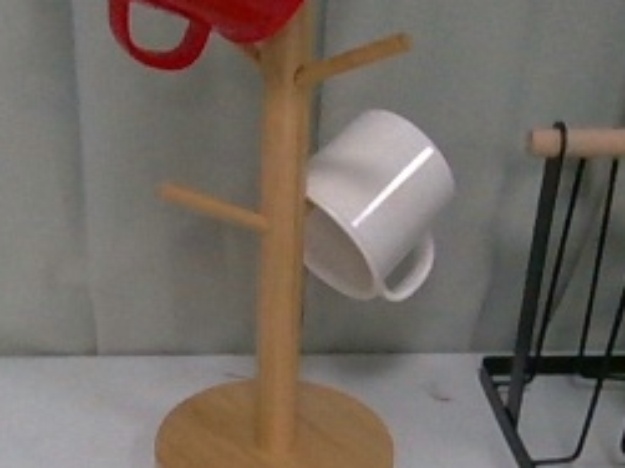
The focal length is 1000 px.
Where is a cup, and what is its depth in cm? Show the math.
Pixel: (379, 182)
Endpoints: (348, 293), (398, 119)
Apparent size = sqrt((398 - 348)^2 + (293 - 119)^2) = 181 px
Physical size: about 8.8 cm
Distance = focal length * physical size / apparent size = 1000 * 8.8 / 181 = 48.6 cm
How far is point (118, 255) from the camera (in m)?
0.56
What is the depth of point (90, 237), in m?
0.55
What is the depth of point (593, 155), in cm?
47.1
